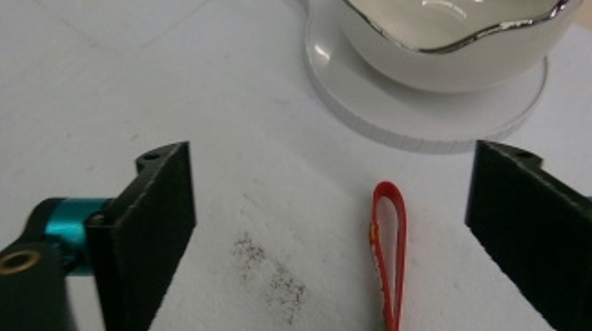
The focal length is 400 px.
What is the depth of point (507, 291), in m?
0.20
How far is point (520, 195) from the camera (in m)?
0.09
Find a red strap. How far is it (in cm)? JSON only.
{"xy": [387, 191], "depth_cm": 22.1}
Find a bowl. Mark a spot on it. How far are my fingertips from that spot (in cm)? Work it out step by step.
Where the fingertips would meet: pixel (320, 173), depth ≈ 11.2 cm
Bowl: pixel (458, 0), depth ≈ 27.2 cm
Ahead = object depth - fingertip depth = 27.2 - 11.2 = 16.0 cm
Right of the fingertips ≈ 10.8 cm
Down from the fingertips ≈ -11.0 cm
Total distance = √(ahead² + right² + down²) = √(16.0² + 10.8² + (-11.0)²) = 22.2 cm
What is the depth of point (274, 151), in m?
0.25
